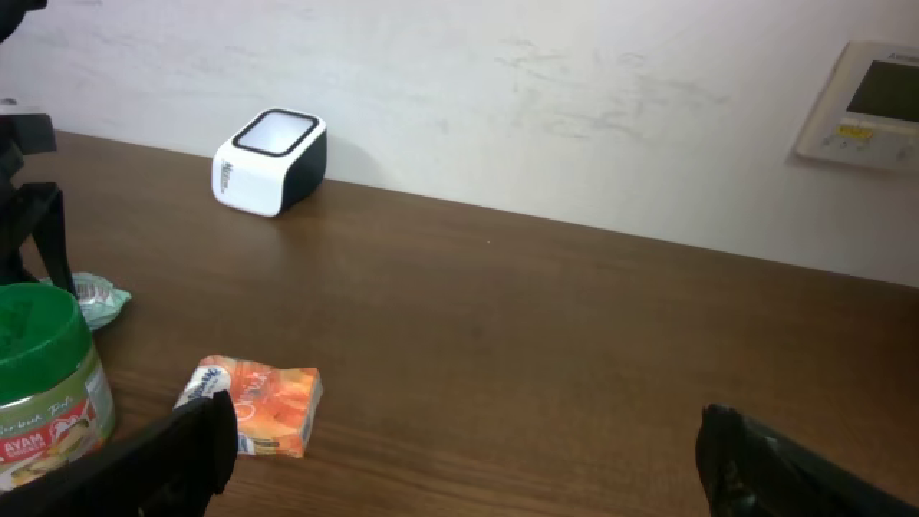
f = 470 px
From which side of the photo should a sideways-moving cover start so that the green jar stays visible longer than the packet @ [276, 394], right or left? right
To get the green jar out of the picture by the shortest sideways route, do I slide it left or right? left
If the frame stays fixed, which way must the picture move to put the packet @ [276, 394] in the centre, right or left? right
